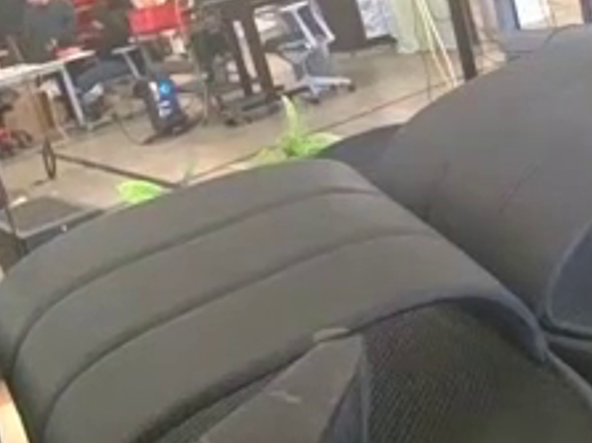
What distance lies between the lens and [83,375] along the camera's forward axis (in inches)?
6.07

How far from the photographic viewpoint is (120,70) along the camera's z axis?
15.859ft

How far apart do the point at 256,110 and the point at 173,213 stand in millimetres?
4687

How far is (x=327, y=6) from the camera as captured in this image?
4.63 meters

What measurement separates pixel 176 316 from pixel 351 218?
43 millimetres

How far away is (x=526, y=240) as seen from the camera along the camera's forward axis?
0.598 feet

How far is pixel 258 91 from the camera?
4.84 m

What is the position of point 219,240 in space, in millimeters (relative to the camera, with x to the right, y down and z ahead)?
(-15, 4, 181)

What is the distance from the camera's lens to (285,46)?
474.8cm

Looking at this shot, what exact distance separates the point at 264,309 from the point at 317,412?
0.228 feet

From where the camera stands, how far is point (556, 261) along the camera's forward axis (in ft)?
0.57

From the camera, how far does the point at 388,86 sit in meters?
4.50

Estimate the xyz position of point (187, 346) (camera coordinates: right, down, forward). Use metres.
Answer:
(-0.018, 0.021, 0.149)

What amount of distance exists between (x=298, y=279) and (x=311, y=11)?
4.65 m

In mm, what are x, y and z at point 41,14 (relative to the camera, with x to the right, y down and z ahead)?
(-1288, -1063, 4686)

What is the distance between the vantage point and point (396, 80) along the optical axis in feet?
14.65
